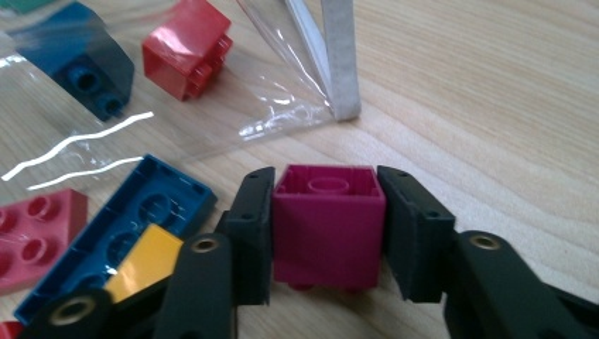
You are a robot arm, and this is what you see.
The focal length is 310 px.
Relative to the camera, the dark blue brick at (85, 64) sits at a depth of twelve centimetres.
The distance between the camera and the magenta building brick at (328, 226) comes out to eight centimetres.
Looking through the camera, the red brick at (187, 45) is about eleven centimetres away.
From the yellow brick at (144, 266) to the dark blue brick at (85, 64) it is nine centimetres.
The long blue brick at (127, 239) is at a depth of eleven centimetres.
